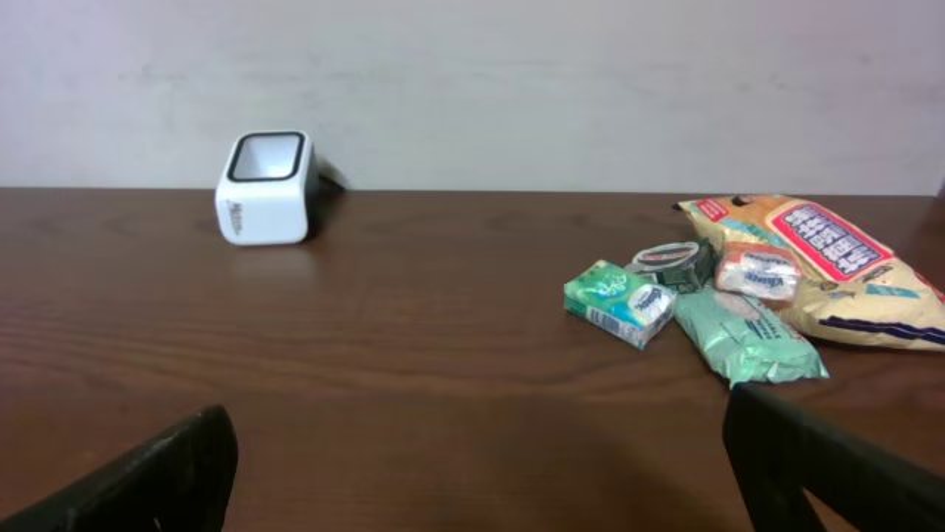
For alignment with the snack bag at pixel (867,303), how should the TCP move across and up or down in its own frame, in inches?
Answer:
right 10.7 inches; down 3.5 inches
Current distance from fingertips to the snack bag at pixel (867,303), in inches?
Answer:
14.0 inches
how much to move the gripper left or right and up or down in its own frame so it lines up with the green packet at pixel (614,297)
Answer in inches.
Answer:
right 4.4 inches; down 4.2 inches
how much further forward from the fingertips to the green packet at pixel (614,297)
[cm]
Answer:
25.7 centimetres
